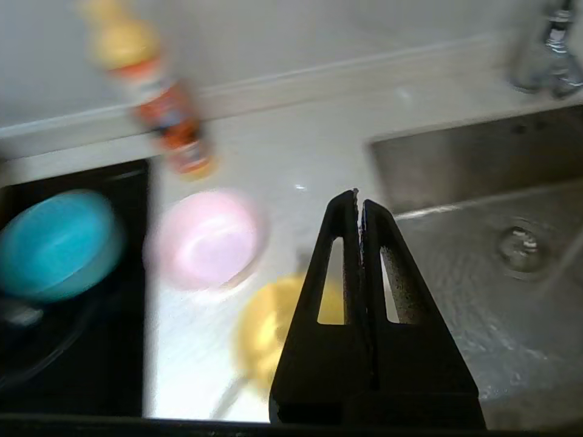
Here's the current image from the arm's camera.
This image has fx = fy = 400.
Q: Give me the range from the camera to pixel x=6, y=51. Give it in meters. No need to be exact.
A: 0.54m
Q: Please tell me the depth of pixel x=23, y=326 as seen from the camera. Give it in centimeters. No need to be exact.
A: 48cm
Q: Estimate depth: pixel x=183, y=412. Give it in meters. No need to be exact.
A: 0.41m
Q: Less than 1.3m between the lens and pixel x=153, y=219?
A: yes
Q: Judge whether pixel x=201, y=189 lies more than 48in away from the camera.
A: no
